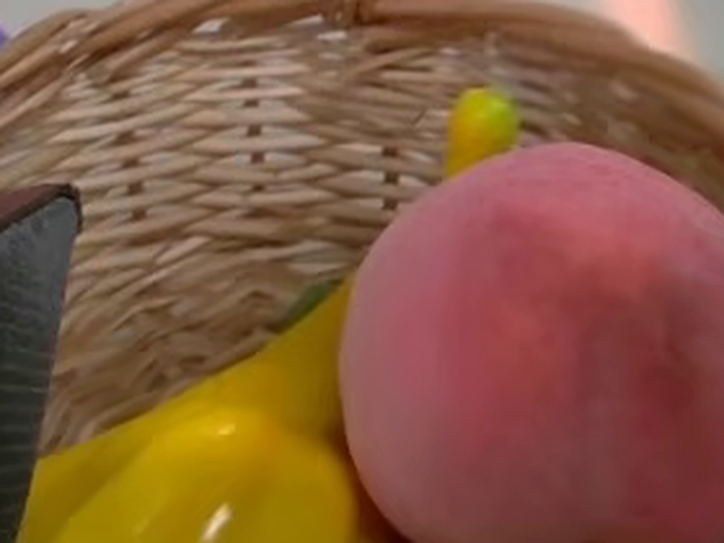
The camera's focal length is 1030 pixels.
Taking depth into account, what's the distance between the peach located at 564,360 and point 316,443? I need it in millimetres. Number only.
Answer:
57
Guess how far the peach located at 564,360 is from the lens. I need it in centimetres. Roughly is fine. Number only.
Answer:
14
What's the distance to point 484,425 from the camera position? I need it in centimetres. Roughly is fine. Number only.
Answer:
14
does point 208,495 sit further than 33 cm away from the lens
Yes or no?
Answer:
No.
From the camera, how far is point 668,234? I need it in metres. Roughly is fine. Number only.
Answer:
0.14
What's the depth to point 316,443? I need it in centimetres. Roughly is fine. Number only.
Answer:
18
